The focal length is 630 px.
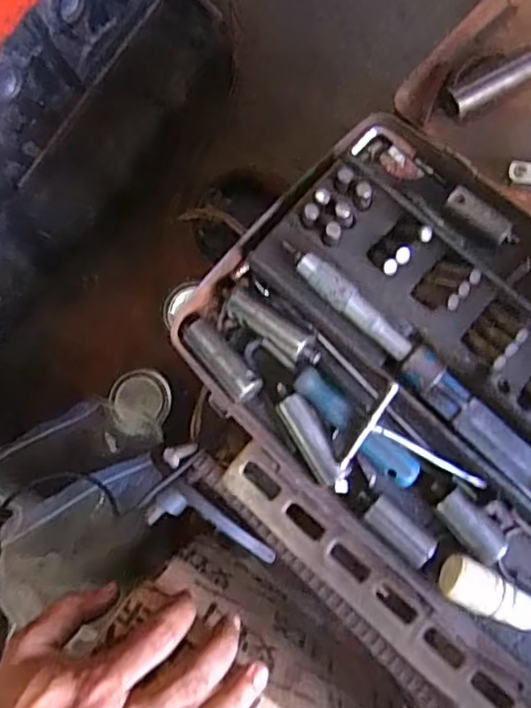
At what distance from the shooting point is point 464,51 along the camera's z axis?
1.352ft

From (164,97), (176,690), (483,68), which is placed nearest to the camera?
(176,690)

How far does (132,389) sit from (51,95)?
33.3cm

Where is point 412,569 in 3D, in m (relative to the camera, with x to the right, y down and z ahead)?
(0.086, 0.124, 0.367)

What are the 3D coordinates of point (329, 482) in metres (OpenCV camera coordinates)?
(0.039, 0.074, 0.371)

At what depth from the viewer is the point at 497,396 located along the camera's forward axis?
353 millimetres

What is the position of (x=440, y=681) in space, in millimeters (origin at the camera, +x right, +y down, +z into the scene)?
(106, 195, 381)

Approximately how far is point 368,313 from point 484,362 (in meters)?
0.074

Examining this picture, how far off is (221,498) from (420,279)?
201 millimetres

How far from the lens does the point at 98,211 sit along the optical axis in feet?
2.408

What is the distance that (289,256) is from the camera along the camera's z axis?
1.219 ft

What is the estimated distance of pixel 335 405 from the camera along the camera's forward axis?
14.51 inches

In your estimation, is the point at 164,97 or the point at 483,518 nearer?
the point at 483,518

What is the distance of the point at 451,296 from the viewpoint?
0.358m

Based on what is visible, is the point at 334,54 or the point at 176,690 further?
the point at 334,54

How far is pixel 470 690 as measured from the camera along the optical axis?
0.377m

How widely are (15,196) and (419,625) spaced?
60.1 centimetres

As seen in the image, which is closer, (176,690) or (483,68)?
(176,690)

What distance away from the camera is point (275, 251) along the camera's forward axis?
0.375 metres

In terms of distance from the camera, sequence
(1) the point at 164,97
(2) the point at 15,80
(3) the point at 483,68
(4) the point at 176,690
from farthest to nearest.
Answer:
(1) the point at 164,97 > (2) the point at 15,80 > (3) the point at 483,68 > (4) the point at 176,690

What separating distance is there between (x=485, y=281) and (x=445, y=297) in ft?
0.081

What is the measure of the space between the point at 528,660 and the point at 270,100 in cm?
67.1

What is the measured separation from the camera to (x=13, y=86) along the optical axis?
640mm
